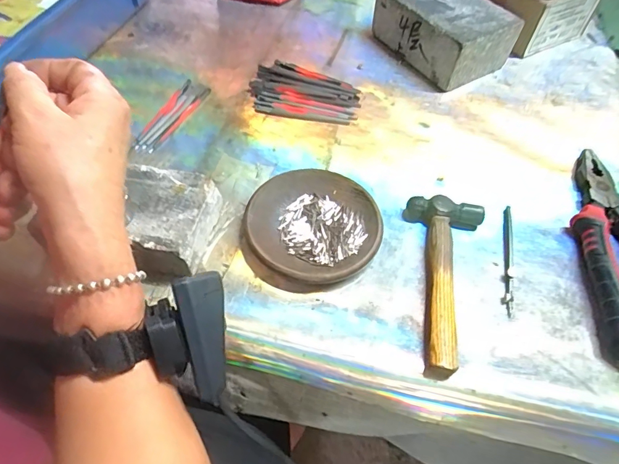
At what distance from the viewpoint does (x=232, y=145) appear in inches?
17.20

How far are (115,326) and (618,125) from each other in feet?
1.733

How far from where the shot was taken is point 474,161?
423mm

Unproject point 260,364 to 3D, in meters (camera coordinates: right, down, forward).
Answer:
(-0.038, 0.101, 0.326)

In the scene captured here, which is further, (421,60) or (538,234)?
(421,60)

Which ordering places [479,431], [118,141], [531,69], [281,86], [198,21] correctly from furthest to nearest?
[198,21] → [531,69] → [281,86] → [479,431] → [118,141]

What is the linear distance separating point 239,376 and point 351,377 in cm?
8.7

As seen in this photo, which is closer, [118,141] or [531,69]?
[118,141]

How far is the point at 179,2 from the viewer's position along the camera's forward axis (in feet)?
2.038

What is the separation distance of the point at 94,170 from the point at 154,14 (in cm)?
46.5

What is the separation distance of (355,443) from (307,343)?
1.739 feet

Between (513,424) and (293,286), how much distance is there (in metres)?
0.188

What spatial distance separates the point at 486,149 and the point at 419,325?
8.52 inches

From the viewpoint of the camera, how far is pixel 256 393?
13.24 inches

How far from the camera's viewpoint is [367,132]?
453mm

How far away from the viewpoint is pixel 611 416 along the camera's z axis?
0.956 feet

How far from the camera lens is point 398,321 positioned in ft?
1.063

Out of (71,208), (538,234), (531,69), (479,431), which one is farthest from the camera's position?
(531,69)

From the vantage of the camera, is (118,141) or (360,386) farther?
(360,386)

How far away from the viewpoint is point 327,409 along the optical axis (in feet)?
1.128

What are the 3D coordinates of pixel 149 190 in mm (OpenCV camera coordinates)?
(-132, -34, 351)

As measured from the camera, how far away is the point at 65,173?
23.0cm

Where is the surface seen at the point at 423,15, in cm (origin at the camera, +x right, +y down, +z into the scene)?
(12.9, -24.6, 48.5)
